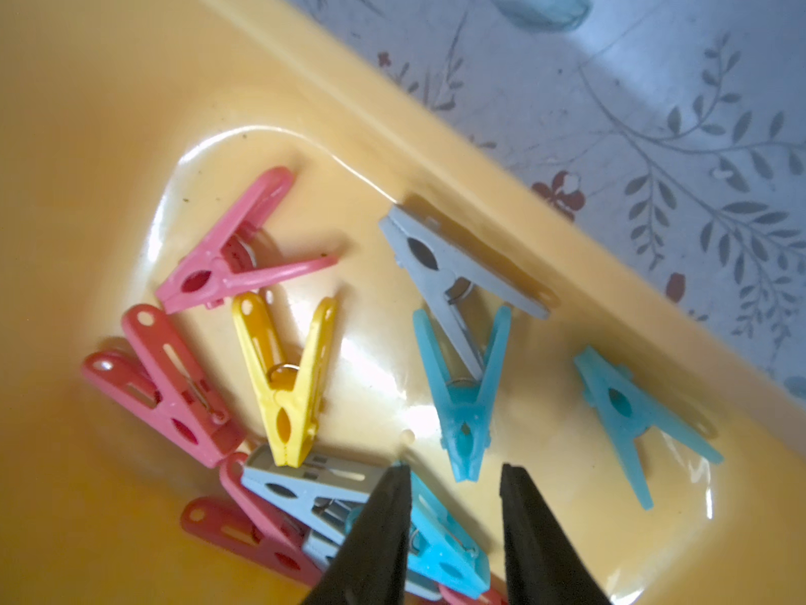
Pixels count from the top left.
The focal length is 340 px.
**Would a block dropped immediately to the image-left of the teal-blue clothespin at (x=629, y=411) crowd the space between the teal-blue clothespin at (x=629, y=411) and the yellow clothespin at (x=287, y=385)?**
Yes.

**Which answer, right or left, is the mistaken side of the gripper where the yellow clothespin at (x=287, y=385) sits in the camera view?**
Right.

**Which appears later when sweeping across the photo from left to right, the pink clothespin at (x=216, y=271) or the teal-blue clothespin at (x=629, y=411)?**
The teal-blue clothespin.

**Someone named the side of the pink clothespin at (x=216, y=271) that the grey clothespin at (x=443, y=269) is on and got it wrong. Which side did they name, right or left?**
Left.

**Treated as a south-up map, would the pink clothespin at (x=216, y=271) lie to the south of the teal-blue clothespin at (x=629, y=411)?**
Yes.

